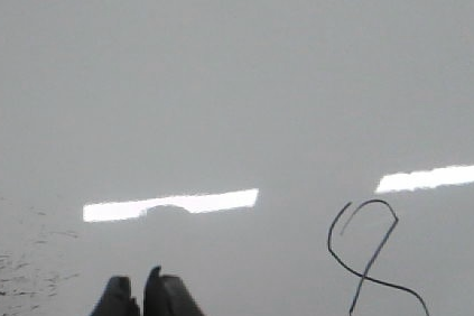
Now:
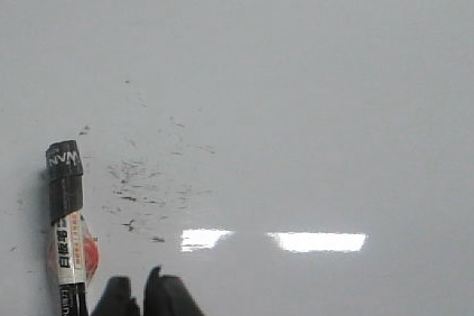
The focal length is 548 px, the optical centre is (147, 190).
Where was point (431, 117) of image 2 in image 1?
[268, 180]
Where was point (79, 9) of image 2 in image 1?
out of view
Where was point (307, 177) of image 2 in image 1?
[165, 249]
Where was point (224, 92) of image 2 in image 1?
[81, 177]
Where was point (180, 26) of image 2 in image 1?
[31, 115]
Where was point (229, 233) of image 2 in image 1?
hidden
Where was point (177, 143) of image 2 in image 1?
[40, 232]
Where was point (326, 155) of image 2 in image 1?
[180, 226]
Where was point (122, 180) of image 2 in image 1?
out of view
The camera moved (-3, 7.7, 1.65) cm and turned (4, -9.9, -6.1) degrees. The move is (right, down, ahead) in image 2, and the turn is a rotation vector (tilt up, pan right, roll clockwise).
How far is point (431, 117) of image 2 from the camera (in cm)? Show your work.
Same point in image 1: (268, 180)
Lens distortion: small
Corrected for the turn = (268, 180) rotated by (-4, 9.9, 6.1) degrees = (371, 238)
Parallax in y = 238 - 117 = 121 px
Pixels from centre = 238 - 190 = 48 px
Depth = (focal length × move down - pixels from centre × move ahead) / parallax = (548 × 7.7 - 48 × 1.65) / 121 = (4219.6 - 79.2) / 121 = 4140.4 / 121 = 34.2 cm
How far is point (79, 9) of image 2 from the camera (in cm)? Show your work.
Same point in image 1: out of view, so can't triangulate
Estimated depth ≈ 35.4 cm
